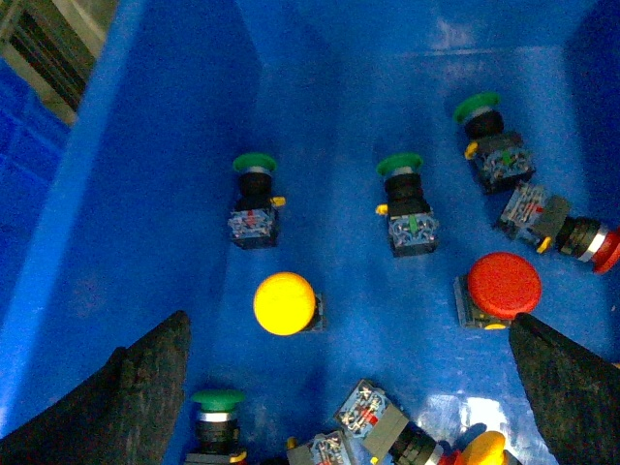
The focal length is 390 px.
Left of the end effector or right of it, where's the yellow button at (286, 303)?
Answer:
left
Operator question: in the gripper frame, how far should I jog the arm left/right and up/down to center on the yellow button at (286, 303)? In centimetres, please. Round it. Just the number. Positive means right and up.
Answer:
-2, -8
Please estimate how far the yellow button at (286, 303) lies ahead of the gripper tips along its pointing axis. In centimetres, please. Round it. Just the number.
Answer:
10
